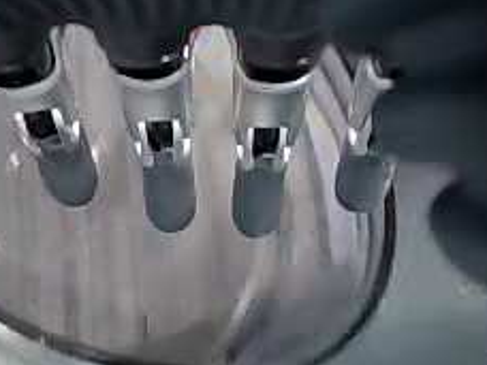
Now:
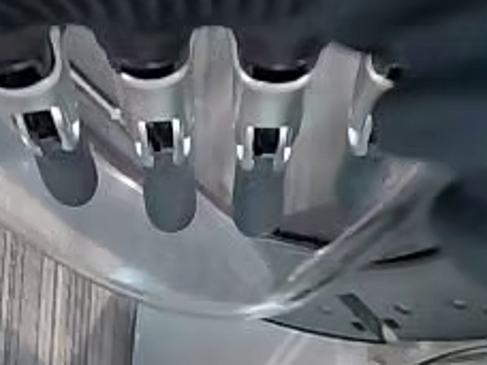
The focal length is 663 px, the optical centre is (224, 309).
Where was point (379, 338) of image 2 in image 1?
out of view
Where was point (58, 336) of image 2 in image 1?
out of view
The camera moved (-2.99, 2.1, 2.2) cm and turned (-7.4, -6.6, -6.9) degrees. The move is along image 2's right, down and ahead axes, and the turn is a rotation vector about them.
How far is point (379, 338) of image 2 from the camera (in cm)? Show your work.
Match in image 1: out of view, so can't triangulate
Estimated depth ≈ 38.2 cm
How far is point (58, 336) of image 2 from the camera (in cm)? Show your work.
Match in image 1: out of view, so can't triangulate
Estimated depth ≈ 62.1 cm
